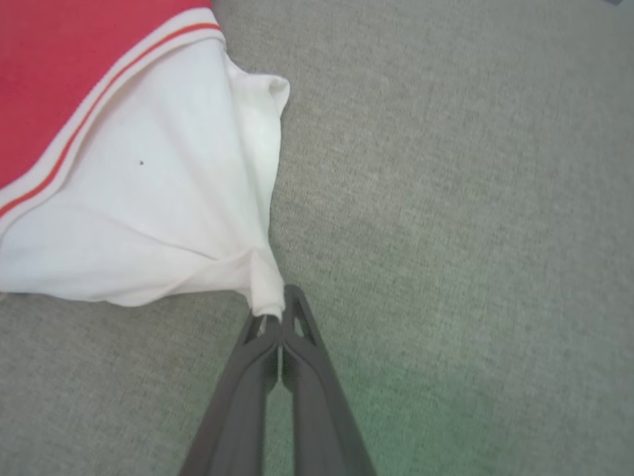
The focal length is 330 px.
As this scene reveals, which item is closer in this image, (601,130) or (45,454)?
(45,454)

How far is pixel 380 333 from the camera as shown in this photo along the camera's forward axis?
5.05 inches

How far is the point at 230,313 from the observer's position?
121 mm

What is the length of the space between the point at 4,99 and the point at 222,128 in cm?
9.8

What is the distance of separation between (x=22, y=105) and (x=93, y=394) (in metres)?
0.122

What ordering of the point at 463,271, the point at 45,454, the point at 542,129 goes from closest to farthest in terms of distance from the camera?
the point at 45,454 → the point at 463,271 → the point at 542,129

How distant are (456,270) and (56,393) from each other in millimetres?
159

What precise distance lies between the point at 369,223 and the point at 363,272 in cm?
2.1

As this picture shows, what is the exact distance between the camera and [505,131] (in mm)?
173

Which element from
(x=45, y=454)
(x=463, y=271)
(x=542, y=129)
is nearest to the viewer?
(x=45, y=454)

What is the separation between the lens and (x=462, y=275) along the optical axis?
0.142 m

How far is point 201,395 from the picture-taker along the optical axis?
0.366ft

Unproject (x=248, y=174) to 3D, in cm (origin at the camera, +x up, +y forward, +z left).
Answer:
(2.4, 12.4, 2.7)

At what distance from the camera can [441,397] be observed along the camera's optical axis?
0.126 metres

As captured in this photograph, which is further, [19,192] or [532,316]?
[532,316]

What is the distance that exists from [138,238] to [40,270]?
36 mm

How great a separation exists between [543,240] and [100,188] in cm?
18.8

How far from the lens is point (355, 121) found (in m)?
0.157

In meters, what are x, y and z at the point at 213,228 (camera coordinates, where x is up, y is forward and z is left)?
(0.003, 0.115, 0.037)

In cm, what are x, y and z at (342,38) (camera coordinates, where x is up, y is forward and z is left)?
(10.6, 17.5, -1.4)

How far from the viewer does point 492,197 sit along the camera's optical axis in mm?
158

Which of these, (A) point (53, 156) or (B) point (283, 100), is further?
(B) point (283, 100)

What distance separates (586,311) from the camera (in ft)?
0.486
